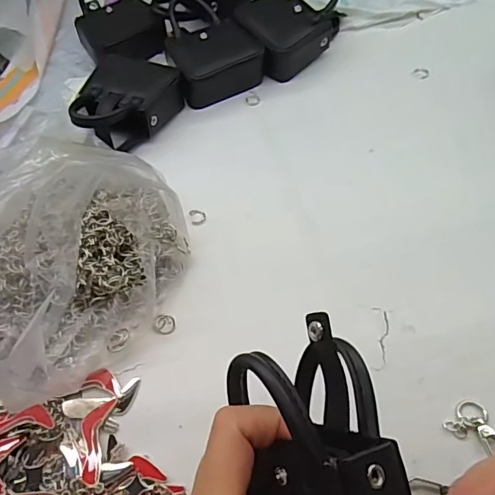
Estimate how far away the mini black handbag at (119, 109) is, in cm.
39.6
